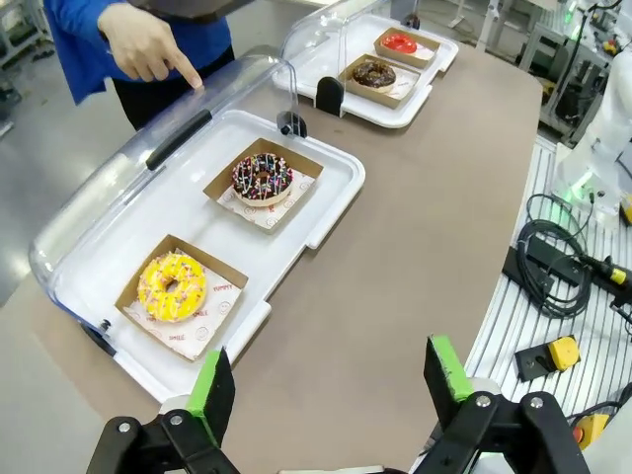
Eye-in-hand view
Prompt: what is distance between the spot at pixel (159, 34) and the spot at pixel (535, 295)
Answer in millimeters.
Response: Around 764 millimeters.

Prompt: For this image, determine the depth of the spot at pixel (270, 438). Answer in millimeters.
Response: Around 378 millimeters.

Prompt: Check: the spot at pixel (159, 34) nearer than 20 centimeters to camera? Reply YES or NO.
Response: NO.

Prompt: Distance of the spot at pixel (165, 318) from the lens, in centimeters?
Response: Around 41.8 centimeters.

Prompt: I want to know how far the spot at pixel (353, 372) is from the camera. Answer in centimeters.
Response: Around 42.1 centimeters.

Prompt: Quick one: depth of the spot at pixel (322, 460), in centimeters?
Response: Around 36.6 centimeters.

